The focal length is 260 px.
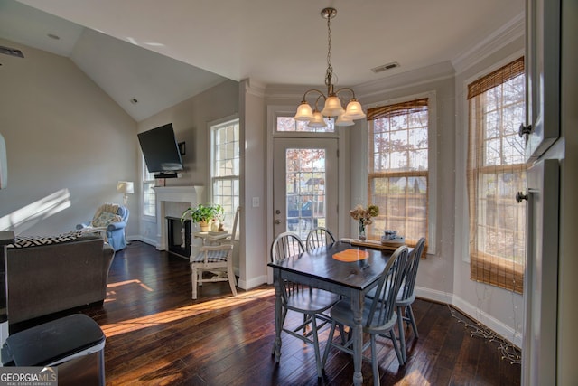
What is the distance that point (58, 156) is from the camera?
559 cm

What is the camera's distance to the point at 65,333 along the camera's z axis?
1.34 m

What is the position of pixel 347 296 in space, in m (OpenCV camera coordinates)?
(0.37, 0.66, 1.70)

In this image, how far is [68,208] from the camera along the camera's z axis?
5723 mm

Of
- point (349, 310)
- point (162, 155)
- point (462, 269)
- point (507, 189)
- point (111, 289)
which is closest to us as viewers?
point (349, 310)

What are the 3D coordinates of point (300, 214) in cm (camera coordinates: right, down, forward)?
(16, 30, 365)

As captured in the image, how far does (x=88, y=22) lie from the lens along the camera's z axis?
2229mm

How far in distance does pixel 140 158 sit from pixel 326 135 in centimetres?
513

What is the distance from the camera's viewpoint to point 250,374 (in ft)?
6.18

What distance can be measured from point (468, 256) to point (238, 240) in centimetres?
289

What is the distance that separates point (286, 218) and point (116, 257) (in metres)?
3.70

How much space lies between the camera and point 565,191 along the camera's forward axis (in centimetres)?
58

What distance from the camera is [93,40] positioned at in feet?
15.3

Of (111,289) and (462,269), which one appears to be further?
(111,289)

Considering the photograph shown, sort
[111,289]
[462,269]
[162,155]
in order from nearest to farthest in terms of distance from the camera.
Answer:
[462,269]
[111,289]
[162,155]

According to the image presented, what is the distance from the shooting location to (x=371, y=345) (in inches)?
68.4

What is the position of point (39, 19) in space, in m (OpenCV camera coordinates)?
(-4.10, -2.85, 4.34)

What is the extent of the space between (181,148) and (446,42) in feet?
14.7

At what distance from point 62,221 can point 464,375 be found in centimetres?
721

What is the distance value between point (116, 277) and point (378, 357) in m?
3.79

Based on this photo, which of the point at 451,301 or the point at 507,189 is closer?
the point at 507,189

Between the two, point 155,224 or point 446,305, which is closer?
point 446,305

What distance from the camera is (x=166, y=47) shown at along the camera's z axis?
264 cm
